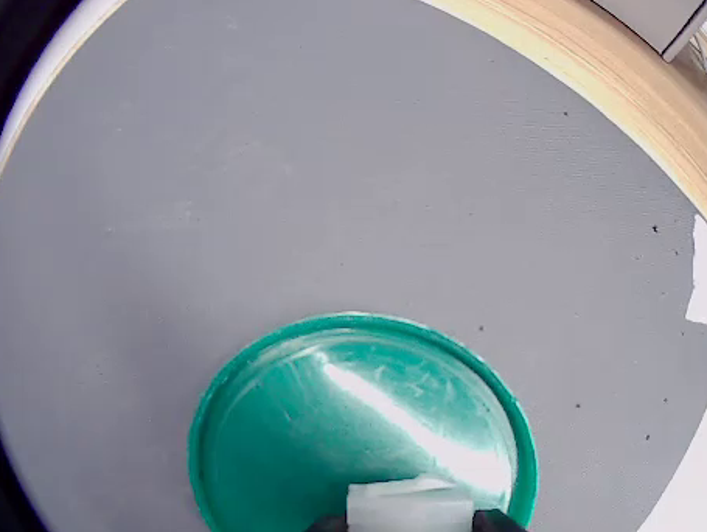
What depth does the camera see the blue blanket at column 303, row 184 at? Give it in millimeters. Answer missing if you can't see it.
missing
What depth does the camera see the green lid at column 322, row 428 at? Give it in millimeters. Answer missing if you can't see it.
Looks like 95mm.
Where along the depth axis is the point at column 115, row 206, counting from the camera? Give it in millimeters.
Around 115mm.
